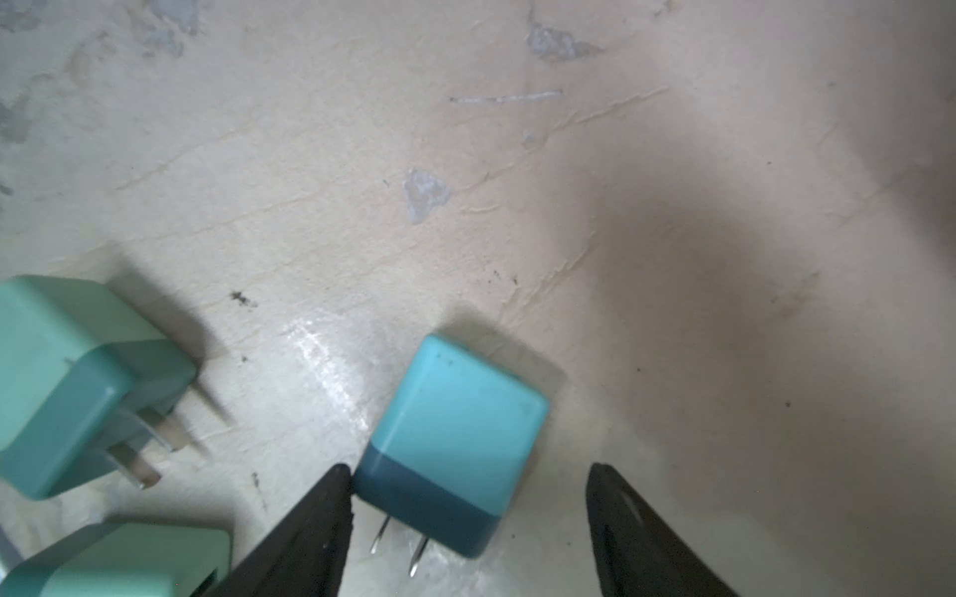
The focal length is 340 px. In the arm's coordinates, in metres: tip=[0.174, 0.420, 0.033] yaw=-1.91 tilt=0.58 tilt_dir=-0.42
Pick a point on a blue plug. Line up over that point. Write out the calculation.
Blue plug: pixel (466, 413)
Spot straight below the gripper: (474, 487)
Gap right in the picture ≈ -0.002 m
Gap up in the picture ≈ 0.020 m
Picture right, in the arm's axes = (cos(yaw), sin(yaw)) = (cos(-1.91), sin(-1.91)) = (-0.333, -0.943)
Picture up, in the arm's axes = (-sin(yaw), cos(yaw)) = (0.943, -0.333)
Move = gap right * picture right + gap up * picture up = -0.002 * (-0.333, -0.943) + 0.020 * (0.943, -0.333) = (0.020, -0.005) m
New position = tip + move = (0.174, 0.420) + (0.020, -0.005) = (0.194, 0.415) m
Length of the move = sqrt(0.020^2 + (-0.005)^2) = 0.021 m
Lined up before moving (within 0.02 m)? 0.021 >= 0.02, so no
